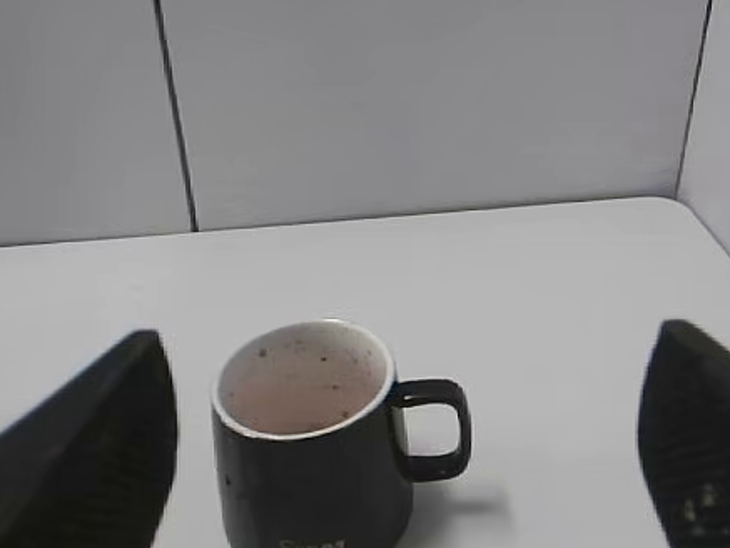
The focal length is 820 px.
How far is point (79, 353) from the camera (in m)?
0.51
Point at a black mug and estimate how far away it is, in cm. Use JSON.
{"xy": [309, 456], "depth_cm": 32.2}
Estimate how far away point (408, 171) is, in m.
0.64
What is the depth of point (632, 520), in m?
0.39
